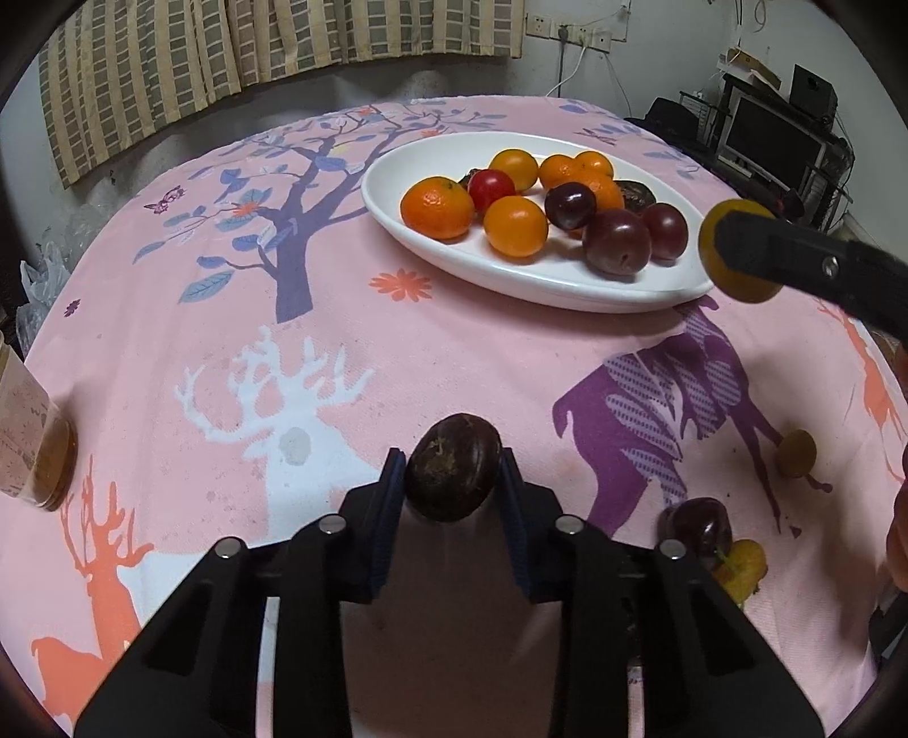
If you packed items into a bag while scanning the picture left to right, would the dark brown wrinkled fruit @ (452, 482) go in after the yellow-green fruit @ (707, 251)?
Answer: no
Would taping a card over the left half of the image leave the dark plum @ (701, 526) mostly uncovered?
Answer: yes
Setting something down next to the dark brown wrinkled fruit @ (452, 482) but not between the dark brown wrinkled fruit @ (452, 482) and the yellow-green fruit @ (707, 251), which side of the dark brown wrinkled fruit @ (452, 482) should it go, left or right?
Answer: left
